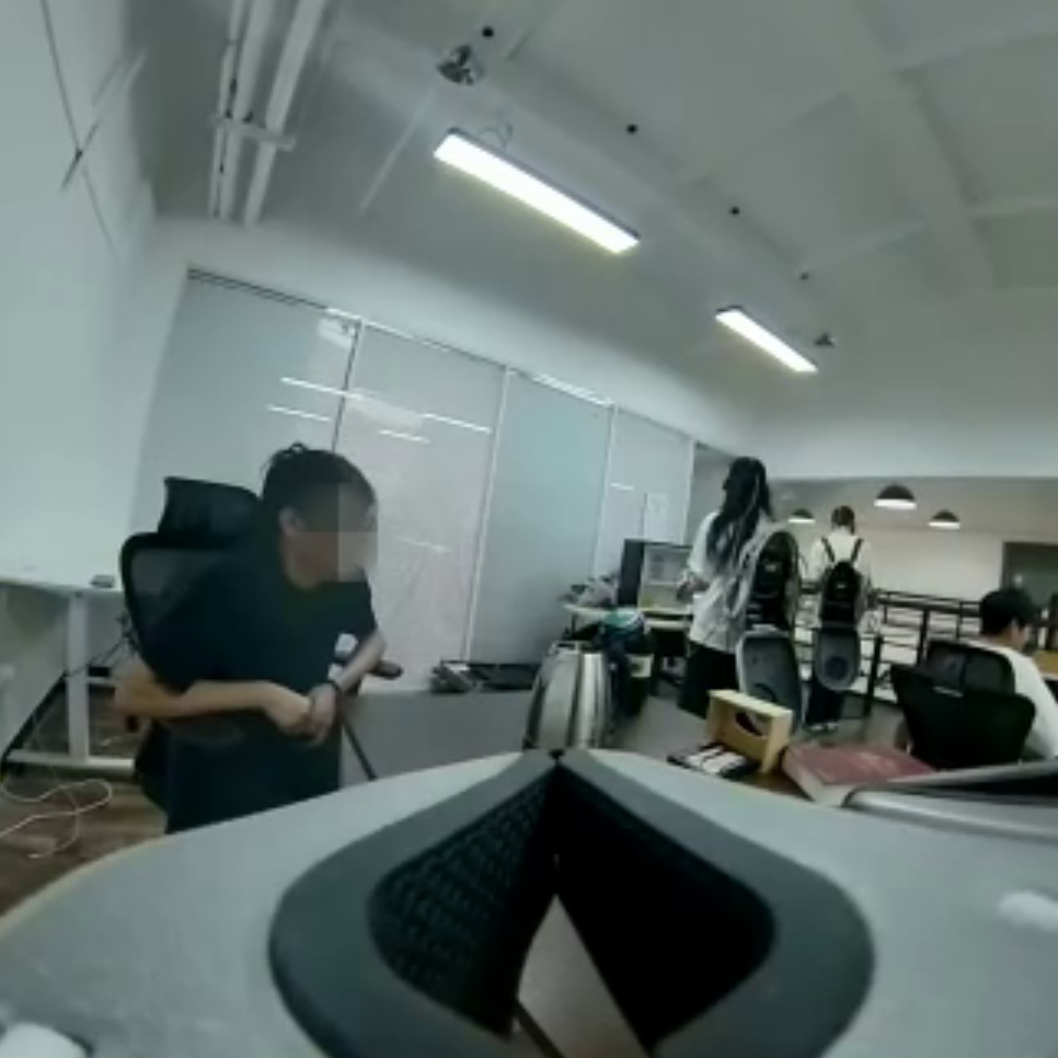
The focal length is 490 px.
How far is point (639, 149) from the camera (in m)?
2.880
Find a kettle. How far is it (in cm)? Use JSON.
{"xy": [566, 708], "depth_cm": 82.1}
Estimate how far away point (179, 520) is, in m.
1.030
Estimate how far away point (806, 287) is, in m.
4.115
